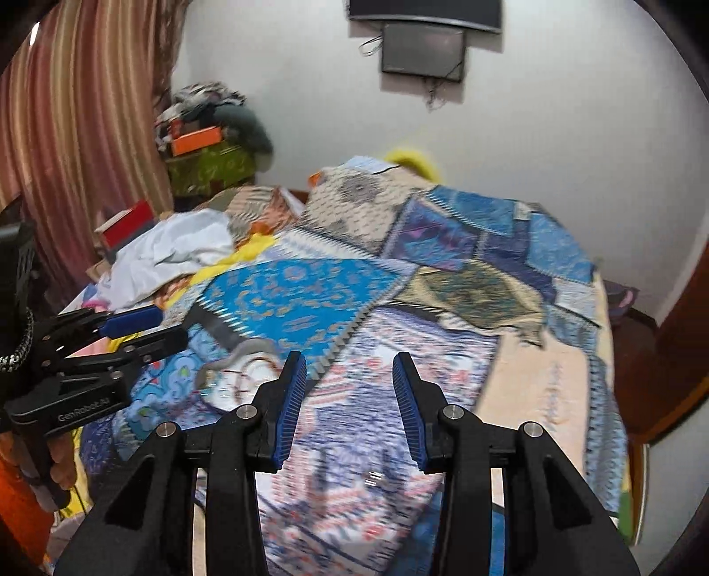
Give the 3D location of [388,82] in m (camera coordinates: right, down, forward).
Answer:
(0.213, -1.050, 1.056)

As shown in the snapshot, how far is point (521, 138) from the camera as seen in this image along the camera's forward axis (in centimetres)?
96.0

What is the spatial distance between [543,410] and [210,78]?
2301mm

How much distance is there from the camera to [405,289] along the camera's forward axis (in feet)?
1.396

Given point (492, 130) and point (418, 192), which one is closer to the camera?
point (418, 192)

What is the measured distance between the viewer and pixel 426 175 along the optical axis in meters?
1.317

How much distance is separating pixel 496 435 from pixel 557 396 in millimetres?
283

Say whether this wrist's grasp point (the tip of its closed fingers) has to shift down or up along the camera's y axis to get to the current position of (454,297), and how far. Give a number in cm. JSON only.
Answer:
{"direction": "up", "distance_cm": 3.0}

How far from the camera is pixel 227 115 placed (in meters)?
1.200

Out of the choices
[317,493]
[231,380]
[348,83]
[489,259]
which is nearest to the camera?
[317,493]

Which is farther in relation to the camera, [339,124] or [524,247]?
[339,124]

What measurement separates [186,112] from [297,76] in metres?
0.677

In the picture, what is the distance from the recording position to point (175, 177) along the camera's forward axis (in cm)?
138.1

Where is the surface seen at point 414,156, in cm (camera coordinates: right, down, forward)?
(36.2, -71.6, 127.2)

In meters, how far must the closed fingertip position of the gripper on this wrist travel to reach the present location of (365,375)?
0.173

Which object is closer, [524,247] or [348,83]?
[524,247]

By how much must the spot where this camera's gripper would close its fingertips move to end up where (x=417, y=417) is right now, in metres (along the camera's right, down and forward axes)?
(0.022, 0.003, -0.051)

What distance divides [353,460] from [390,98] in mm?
1464

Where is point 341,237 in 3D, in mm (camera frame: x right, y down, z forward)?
(-9, -121, 584)

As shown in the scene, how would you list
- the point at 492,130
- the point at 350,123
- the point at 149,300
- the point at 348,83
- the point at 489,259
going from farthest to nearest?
the point at 350,123 > the point at 348,83 > the point at 492,130 > the point at 149,300 > the point at 489,259

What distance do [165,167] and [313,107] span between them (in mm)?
1014

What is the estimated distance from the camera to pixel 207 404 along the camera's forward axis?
226mm

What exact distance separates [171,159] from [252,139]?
20.46 inches

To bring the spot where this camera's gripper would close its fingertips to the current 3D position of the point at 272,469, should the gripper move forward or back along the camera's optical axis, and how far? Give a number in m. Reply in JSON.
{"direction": "back", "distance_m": 0.066}

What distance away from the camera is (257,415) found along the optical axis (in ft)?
0.242

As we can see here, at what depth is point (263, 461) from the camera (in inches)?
2.43

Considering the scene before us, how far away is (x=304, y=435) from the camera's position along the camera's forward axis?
23.7 cm
